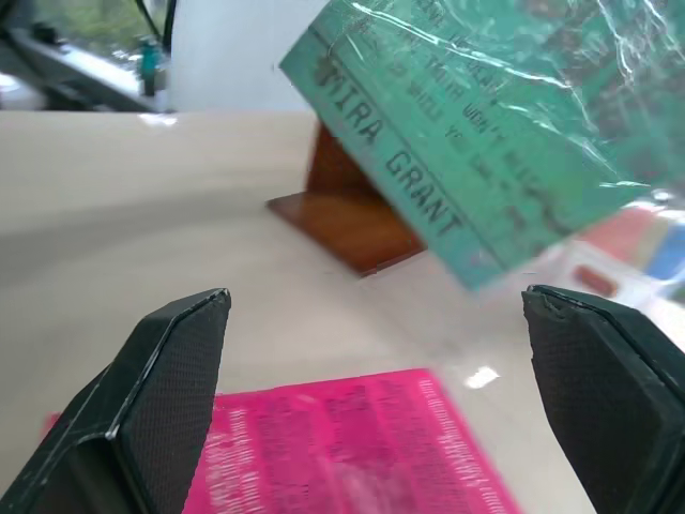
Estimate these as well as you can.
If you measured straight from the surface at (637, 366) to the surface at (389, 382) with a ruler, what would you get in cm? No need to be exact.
18
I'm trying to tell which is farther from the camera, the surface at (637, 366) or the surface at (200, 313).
surface at (200, 313)
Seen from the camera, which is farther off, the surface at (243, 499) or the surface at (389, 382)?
surface at (389, 382)
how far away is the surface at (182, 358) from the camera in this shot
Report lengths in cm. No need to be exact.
8
